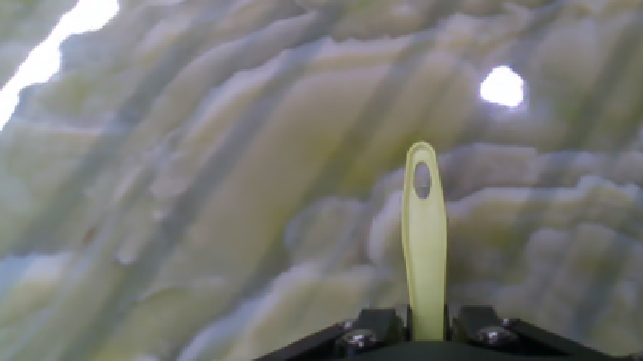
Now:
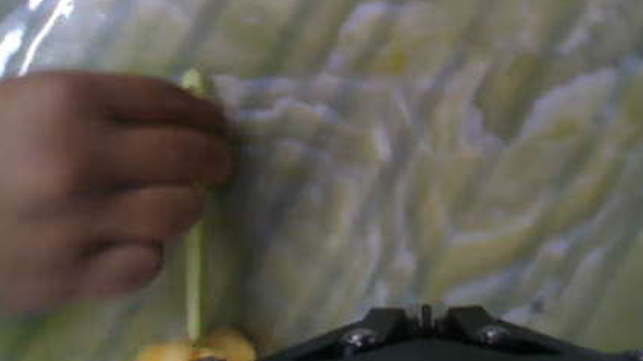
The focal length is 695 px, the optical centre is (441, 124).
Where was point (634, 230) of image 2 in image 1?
out of view
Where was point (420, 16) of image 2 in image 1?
out of view
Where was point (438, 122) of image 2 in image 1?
out of view
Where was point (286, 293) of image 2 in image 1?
out of view
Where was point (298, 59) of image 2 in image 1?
[605, 132]
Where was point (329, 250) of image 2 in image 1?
out of view
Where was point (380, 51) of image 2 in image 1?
out of view
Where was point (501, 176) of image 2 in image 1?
out of view
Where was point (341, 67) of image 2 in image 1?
out of view
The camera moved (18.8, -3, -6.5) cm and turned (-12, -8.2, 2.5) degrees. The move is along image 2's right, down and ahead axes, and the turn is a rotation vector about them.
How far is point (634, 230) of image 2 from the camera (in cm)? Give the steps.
In image 1: out of view, so can't triangulate
Estimated depth ~ 35.4 cm
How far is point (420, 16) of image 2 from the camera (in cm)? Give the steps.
In image 1: out of view, so can't triangulate
Estimated depth ~ 35.5 cm
